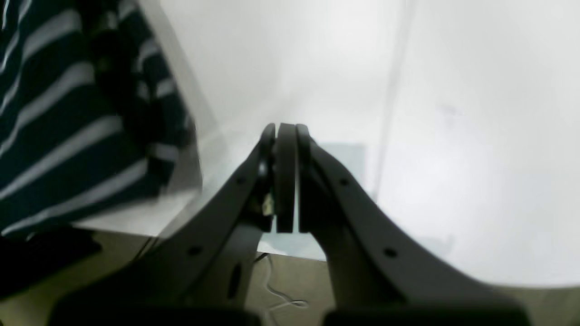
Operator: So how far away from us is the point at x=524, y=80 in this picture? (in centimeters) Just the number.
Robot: 13.9
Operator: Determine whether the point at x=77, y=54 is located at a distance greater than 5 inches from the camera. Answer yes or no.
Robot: yes
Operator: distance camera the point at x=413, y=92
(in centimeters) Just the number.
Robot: 15.1
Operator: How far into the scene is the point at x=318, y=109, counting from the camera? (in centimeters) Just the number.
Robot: 16.5
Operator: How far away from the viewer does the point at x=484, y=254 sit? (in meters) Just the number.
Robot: 0.173
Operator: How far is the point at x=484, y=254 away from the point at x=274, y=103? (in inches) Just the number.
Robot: 7.1
